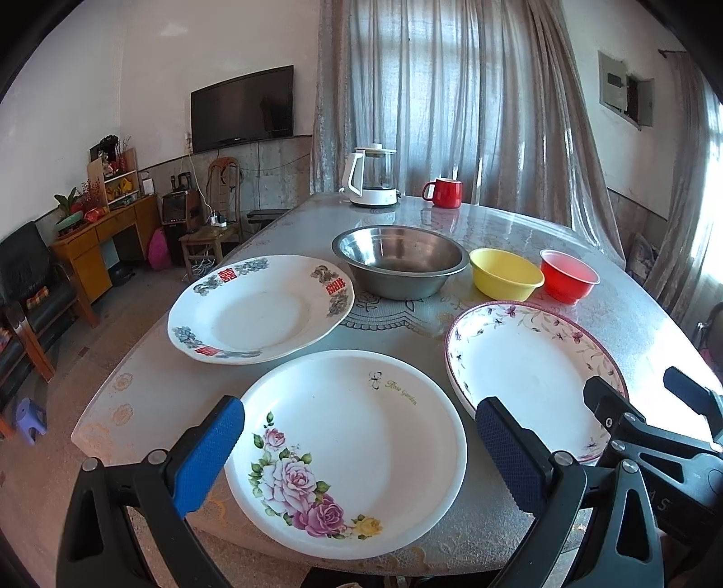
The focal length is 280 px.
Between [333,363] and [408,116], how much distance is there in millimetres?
1919

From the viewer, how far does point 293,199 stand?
2.039m

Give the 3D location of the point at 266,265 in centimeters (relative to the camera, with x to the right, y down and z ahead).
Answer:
(-11.8, -6.4, 33.7)

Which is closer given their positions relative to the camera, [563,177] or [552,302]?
[552,302]

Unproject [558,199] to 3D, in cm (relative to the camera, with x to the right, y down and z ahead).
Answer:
(134.6, -78.8, 138.9)

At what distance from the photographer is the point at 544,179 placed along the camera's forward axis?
1388 millimetres

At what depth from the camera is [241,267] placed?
1.081 feet

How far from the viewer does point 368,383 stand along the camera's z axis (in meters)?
0.211

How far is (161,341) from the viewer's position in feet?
0.851

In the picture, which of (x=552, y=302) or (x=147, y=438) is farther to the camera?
(x=552, y=302)

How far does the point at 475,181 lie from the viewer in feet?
5.418

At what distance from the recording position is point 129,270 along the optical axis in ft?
6.855

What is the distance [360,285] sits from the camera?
34.5 centimetres

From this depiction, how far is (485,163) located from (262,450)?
6.717 ft

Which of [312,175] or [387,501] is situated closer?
[387,501]

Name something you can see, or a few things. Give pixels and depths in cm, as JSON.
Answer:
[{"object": "rose plate", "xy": [348, 447], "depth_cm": 17.2}]

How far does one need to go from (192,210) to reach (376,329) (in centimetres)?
247.7

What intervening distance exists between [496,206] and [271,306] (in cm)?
193.4
